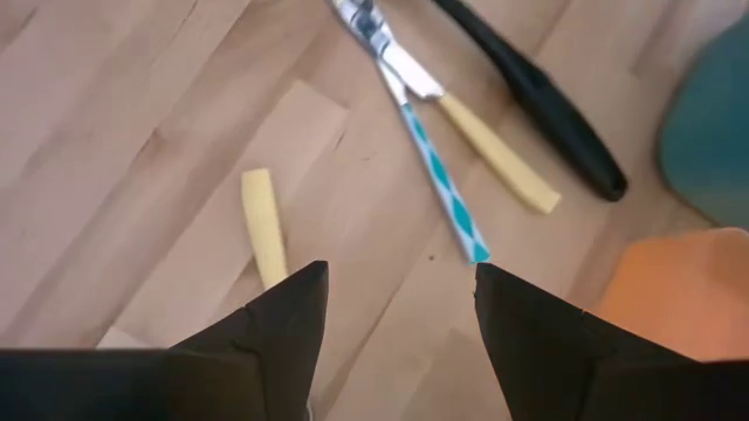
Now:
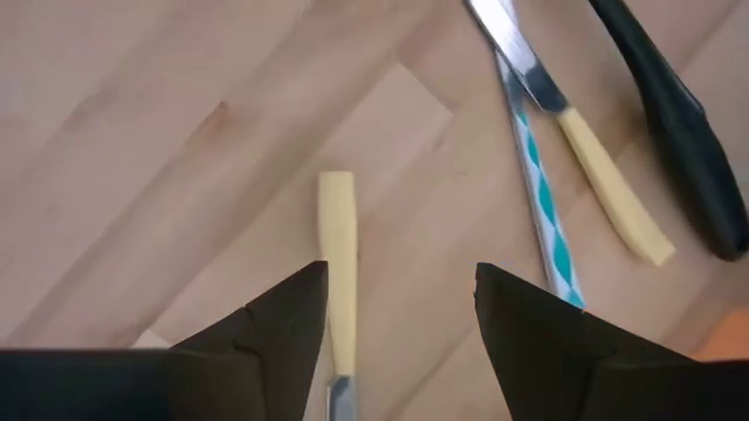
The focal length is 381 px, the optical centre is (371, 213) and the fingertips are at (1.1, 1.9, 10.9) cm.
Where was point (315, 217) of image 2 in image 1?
[243, 210]
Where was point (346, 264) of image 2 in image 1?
[273, 244]
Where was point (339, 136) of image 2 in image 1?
[256, 142]
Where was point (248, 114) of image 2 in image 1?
[176, 137]
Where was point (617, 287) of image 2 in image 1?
[519, 236]
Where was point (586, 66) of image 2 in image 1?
[455, 59]
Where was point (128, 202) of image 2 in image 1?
[86, 220]
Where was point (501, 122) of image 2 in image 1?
[390, 112]
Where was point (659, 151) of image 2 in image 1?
[529, 118]
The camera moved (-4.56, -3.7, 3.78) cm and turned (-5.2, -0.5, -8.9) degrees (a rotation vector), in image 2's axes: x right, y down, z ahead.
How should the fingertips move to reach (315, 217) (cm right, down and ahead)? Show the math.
Match in image 1: (243, 210)
Lens distortion: small
With the camera's turn undone = (243, 210) rotated by (5.2, 0.5, 8.9) degrees = (250, 156)
Disparity in x = 250 - 315 = -65 px
Pixels from centre = 250 - 371 = -121 px
Depth = (focal length * move right - pixels from centre * move ahead) / disparity = (381 * (-4.56) - (-121) * 3.78) / (-65) = (-1737.36 - (-457.38)) / (-65) = -1279.98 / (-65) = 19.7 cm
Right of the camera = (x - centre x) * depth / focal length = (315 - 371) * 19.7 / 381 = -2.9 cm
Down from the camera = (y - centre y) * depth / focal length = (217 - 213) * 19.7 / 381 = 0.2 cm
Offset = (right, down, depth) - fingertips = (-2.9, 0.2, 19.7) - (1.1, 1.9, 10.9) = (-4.0, -1.7, 8.8) cm
If I closed now, would that point be between the fingertips? no
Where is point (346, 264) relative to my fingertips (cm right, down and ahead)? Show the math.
Match in image 1: (273, 244)
Lens distortion: small
With the camera's turn undone = (273, 244) rotated by (5.2, 0.5, 8.9) degrees = (276, 194)
Disparity in x = 276 - 346 = -70 px
Pixels from centre = 276 - 371 = -95 px
Depth = (focal length * move right - pixels from centre * move ahead) / disparity = (381 * (-4.56) - (-95) * 3.78) / (-70) = (-1737.36 - (-359.1)) / (-70) = -1378.26 / (-70) = 19.7 cm
Right of the camera = (x - centre x) * depth / focal length = (346 - 371) * 19.7 / 381 = -1.3 cm
Down from the camera = (y - centre y) * depth / focal length = (264 - 213) * 19.7 / 381 = 2.6 cm
Offset = (right, down, depth) - fingertips = (-1.3, 2.6, 19.7) - (1.1, 1.9, 10.9) = (-2.4, 0.7, 8.8) cm
If I closed now, would that point be between the fingertips? no
